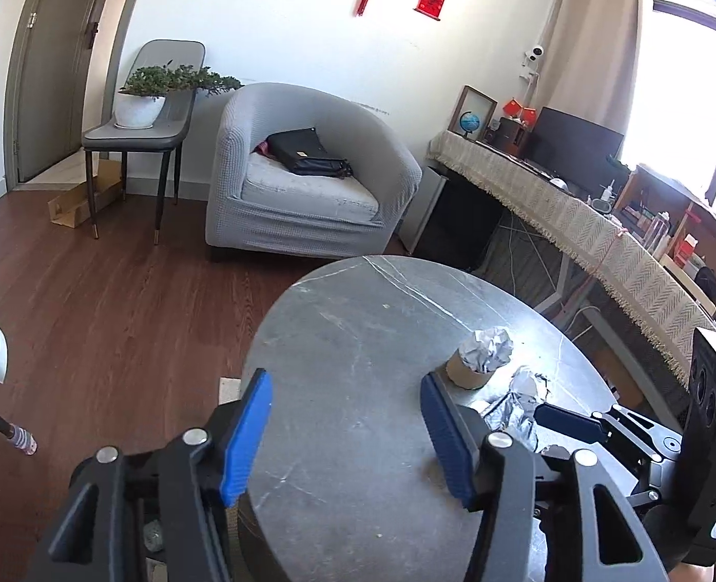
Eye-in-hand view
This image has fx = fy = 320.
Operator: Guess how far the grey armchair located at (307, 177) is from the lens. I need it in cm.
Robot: 106.4 centimeters.
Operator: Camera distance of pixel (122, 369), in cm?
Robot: 63.0 centimeters.
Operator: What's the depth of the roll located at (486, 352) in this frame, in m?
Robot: 0.235 meters.
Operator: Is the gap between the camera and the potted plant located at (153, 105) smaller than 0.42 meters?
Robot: No.
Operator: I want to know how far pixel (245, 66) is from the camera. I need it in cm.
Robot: 110.9 centimeters.
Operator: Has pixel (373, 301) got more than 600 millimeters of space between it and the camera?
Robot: No.
